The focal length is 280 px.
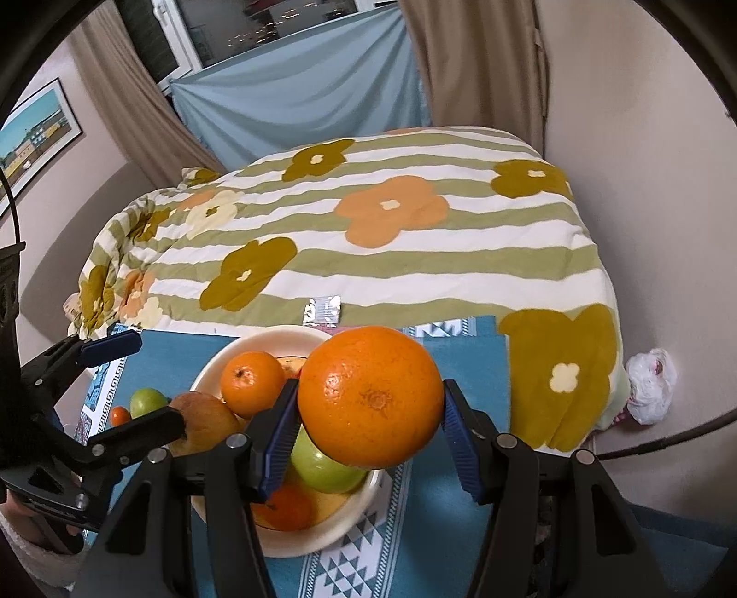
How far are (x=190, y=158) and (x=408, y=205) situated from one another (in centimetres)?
146.0

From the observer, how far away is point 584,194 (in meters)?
0.664

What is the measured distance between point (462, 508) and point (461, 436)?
0.127m

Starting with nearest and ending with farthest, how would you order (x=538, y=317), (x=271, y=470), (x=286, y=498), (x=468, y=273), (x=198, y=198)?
(x=271, y=470), (x=286, y=498), (x=538, y=317), (x=468, y=273), (x=198, y=198)

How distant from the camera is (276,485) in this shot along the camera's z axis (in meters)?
0.070

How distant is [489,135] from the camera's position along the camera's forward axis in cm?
81.3

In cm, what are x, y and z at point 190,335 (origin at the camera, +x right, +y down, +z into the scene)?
(-24.6, 2.8, 33.3)

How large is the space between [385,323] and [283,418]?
0.410 metres

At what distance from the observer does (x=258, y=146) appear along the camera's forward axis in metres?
1.268

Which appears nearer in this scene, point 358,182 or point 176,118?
point 358,182

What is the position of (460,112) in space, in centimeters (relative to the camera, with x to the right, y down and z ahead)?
(38.5, -85.5, 91.7)

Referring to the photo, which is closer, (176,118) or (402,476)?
(402,476)

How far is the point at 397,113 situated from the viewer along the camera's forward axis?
109.8 centimetres

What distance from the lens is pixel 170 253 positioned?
0.879m

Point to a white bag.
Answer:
(650, 384)

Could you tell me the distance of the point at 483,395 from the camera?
0.200 meters

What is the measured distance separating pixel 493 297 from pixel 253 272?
0.549 m

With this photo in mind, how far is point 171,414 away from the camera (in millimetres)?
100
